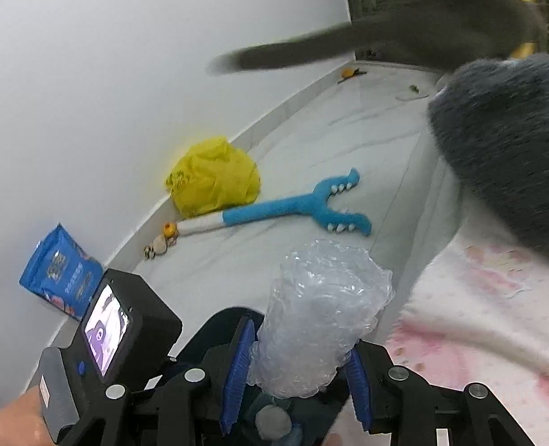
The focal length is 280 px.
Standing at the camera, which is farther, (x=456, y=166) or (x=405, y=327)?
(x=456, y=166)

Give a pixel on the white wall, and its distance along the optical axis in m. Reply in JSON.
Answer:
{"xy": [95, 84], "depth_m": 0.619}

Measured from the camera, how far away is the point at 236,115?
1.119 m

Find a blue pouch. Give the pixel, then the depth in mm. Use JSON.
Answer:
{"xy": [60, 280], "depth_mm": 589}

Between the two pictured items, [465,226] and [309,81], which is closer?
[465,226]

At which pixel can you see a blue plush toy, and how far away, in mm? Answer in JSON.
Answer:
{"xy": [292, 209], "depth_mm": 834}

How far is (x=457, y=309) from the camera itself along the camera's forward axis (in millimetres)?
121

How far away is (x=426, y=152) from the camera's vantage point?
36.60 inches

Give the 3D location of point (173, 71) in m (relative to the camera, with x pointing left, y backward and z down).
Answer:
(0.358, -0.812, -0.534)

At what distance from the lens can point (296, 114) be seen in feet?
4.624

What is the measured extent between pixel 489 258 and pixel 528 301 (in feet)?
0.146

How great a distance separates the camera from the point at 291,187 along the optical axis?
0.955 metres

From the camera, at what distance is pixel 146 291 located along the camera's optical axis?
0.521 feet

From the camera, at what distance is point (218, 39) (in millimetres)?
898

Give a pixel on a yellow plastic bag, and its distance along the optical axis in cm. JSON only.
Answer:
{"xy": [212, 177], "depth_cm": 86.7}

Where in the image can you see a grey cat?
[542,137]

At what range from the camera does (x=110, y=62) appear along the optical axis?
2.048ft

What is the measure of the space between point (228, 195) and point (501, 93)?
0.826 m

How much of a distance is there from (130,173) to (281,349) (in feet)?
2.952

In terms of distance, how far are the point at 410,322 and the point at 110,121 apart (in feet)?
2.959

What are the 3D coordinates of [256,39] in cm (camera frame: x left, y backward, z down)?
(9.8, -104.9, -83.5)

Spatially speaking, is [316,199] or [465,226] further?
[316,199]

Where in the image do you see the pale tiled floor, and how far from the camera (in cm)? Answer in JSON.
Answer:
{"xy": [341, 137], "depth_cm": 112.7}
